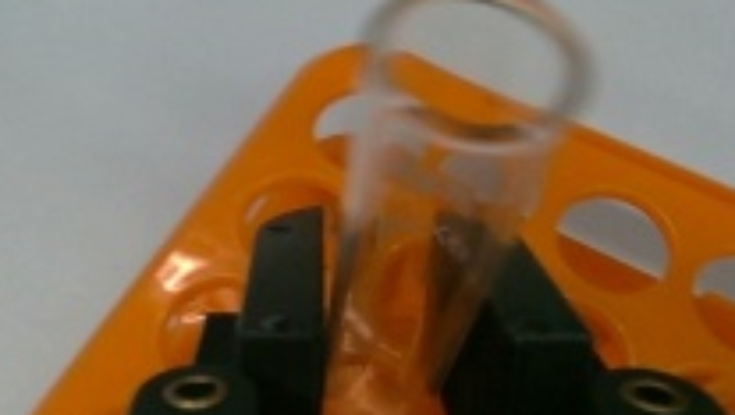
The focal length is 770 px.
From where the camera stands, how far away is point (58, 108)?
0.191 meters

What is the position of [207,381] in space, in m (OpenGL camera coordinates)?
(-0.015, -0.016, -0.071)

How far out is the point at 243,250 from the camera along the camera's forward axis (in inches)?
4.74

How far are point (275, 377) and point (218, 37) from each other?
0.498ft

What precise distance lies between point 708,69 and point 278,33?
11.5cm

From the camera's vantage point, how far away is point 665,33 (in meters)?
0.218

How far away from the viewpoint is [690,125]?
202 mm

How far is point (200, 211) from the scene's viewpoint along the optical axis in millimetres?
124

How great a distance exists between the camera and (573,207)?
134mm

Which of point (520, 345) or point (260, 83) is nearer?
point (520, 345)

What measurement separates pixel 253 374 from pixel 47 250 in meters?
0.115

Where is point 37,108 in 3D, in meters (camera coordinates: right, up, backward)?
(-0.085, 0.026, -0.191)

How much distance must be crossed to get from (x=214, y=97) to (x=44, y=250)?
0.058 meters

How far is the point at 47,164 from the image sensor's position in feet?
0.597

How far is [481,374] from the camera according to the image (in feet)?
0.264

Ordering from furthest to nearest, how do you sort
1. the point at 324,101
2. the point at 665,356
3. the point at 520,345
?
1. the point at 324,101
2. the point at 665,356
3. the point at 520,345

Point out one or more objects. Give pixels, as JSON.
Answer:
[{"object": "open clear tube", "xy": [456, 168]}]

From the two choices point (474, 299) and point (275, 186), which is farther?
point (275, 186)
